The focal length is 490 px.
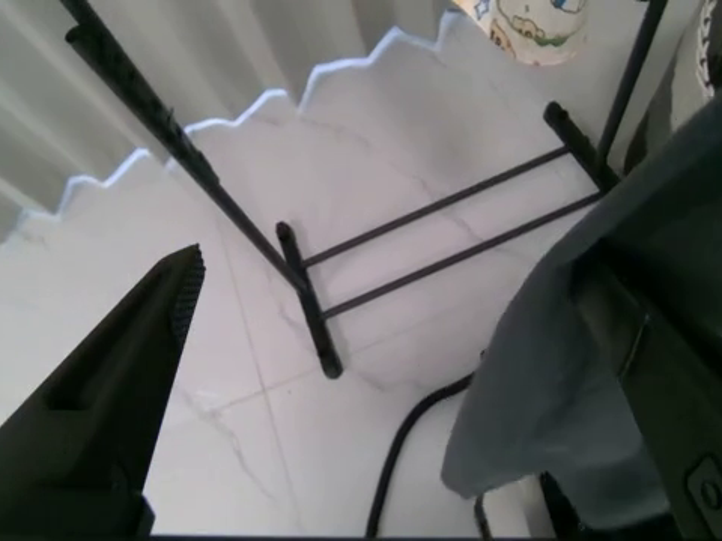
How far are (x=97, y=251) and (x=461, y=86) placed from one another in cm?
106.7

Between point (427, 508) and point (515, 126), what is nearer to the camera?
point (427, 508)

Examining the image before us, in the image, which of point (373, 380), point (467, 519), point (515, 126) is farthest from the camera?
point (515, 126)

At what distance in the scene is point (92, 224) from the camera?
4.385 feet

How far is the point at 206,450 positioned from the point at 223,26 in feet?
3.273

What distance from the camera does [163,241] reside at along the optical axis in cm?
126.6

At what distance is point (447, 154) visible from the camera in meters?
1.209

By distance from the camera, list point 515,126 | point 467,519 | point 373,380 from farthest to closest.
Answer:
point 515,126
point 373,380
point 467,519

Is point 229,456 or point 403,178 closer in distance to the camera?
point 229,456

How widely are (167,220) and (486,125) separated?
863 millimetres

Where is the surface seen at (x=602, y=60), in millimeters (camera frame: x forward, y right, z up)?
(1233, 606, 527)

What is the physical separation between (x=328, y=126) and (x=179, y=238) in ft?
1.618

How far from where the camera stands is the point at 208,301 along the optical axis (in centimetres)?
116.4

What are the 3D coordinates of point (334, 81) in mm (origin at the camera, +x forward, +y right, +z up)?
(1374, -74, 532)

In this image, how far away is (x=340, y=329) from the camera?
1072 mm

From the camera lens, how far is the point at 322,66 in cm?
138.4

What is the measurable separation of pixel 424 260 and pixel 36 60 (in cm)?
99.3

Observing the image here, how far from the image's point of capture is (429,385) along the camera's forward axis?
0.983 m

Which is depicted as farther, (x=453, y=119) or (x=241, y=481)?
(x=453, y=119)

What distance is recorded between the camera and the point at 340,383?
1.021m

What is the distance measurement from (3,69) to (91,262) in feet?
1.606

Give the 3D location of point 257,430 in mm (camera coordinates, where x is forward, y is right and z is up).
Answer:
(1013, -216, -336)

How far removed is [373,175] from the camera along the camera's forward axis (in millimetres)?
1225
